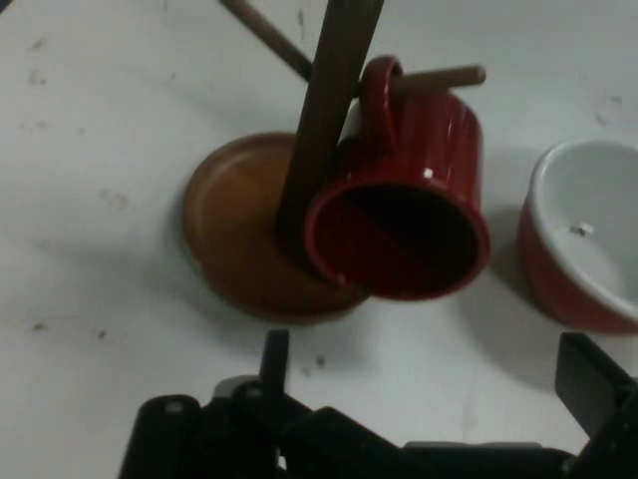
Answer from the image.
**Could you check which is nearer to the camera, the spot at (10,210) or the wooden mug tree near (330,130)?**
wooden mug tree near (330,130)

**In terms of distance from the camera, does the spot at (615,354) exceed the spot at (486,173)? True or false?**
false

**The spot at (486,173) from the wooden mug tree near (330,130), distance? Measure in inches. Just the number.**
8.7

**What depth does the camera see the spot at (405,358) at? Measure in inches. Just the number.**
15.4

**Between the spot at (55,158) and the spot at (244,69), which is at greater depth?**
spot at (244,69)

